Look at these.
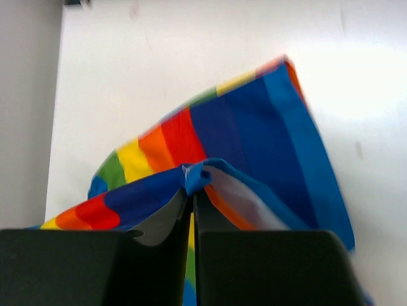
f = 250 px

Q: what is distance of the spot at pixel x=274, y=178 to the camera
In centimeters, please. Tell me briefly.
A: About 31.7 centimetres.
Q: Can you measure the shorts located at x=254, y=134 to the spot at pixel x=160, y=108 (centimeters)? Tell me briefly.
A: Approximately 20.0 centimetres.
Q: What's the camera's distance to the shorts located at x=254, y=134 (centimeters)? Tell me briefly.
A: 33.3 centimetres, roughly.
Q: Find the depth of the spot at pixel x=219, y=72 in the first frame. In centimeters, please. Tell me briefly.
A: I'd estimate 38.6 centimetres.
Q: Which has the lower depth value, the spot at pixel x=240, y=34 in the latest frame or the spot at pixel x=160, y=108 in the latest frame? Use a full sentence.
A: The spot at pixel x=240, y=34 in the latest frame sits closer.
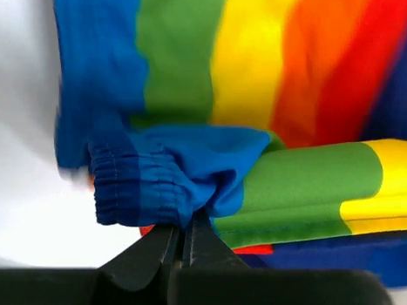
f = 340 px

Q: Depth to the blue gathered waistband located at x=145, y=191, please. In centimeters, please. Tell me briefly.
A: Depth: 12.0 centimetres.
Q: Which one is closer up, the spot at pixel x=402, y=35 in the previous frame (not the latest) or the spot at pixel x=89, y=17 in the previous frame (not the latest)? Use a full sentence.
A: The nearer one is the spot at pixel x=402, y=35 in the previous frame (not the latest).
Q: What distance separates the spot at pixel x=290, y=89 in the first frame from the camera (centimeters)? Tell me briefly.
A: Somewhere near 32.5 centimetres.
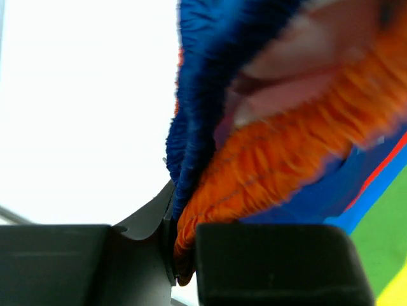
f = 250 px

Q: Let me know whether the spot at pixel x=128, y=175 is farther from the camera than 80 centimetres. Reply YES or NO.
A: NO.
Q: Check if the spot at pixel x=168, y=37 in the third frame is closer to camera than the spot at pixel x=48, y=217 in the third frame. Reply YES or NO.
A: YES.
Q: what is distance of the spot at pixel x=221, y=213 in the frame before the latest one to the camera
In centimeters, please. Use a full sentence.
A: The spot at pixel x=221, y=213 in the frame before the latest one sits about 13.7 centimetres away.
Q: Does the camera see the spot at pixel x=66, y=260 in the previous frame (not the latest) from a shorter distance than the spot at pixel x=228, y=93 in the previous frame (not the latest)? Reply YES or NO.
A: NO.
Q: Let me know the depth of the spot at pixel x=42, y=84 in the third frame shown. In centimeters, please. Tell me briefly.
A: Close to 31.6 centimetres.
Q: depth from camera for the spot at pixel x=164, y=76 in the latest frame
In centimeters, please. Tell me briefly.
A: Looks like 28.3 centimetres.
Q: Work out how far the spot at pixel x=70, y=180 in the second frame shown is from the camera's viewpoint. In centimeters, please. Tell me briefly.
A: It's 30.0 centimetres away.
